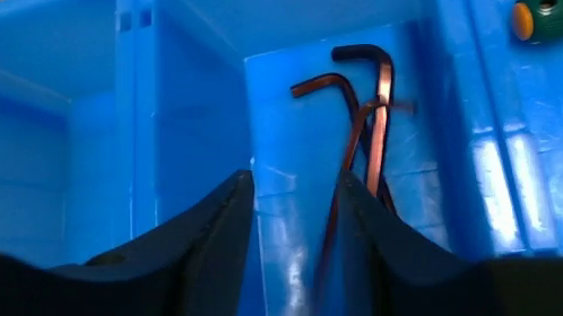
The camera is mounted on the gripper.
Would the centre of the photo get closer to the green-and-black screwdriver located at [557, 7] if the green-and-black screwdriver located at [557, 7] were nudged slightly rightward?
A. yes B. no

B.

If the green-and-black screwdriver located at [557, 7] were slid straight up to the top edge of the photo, would it still be in the left half?
A. yes B. no

B.

